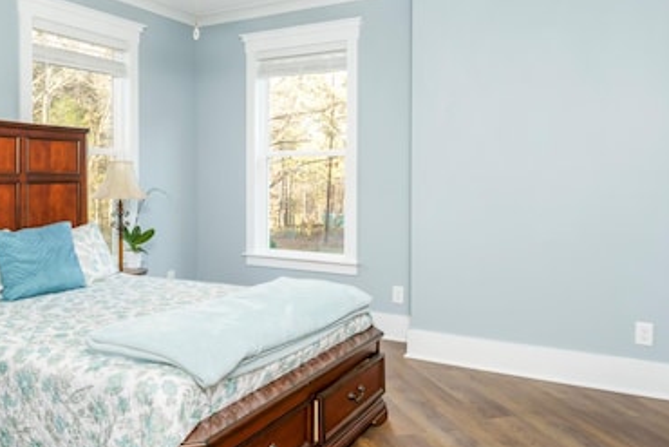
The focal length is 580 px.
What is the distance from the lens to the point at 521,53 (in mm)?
3653

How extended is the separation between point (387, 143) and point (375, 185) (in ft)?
1.09

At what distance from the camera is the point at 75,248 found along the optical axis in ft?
10.7

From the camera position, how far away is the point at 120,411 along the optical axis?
1764 millimetres

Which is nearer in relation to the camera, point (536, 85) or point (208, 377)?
point (208, 377)

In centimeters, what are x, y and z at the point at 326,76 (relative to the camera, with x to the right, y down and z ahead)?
(-7, -120, 471)

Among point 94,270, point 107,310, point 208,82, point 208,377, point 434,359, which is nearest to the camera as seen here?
point 208,377

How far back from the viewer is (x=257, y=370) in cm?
212

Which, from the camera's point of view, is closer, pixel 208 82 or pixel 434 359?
pixel 434 359

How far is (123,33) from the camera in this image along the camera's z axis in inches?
172

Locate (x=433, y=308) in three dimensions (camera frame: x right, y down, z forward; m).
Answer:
(0.65, 0.57, 4.01)

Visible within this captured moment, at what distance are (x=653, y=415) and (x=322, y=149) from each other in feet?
9.36

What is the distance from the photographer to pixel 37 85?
12.7 ft

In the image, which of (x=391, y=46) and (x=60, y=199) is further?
(x=391, y=46)

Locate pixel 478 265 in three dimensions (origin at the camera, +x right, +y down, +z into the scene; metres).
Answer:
(0.92, 0.26, 3.86)

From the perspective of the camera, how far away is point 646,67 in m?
3.37

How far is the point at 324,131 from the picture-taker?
4757 millimetres

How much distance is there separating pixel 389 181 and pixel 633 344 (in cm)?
189

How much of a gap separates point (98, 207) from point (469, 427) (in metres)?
3.12

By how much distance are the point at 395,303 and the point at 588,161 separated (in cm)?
172

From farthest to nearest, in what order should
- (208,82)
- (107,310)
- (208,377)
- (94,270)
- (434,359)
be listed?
1. (208,82)
2. (434,359)
3. (94,270)
4. (107,310)
5. (208,377)

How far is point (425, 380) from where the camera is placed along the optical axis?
143 inches

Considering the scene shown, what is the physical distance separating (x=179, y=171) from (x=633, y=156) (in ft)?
11.4
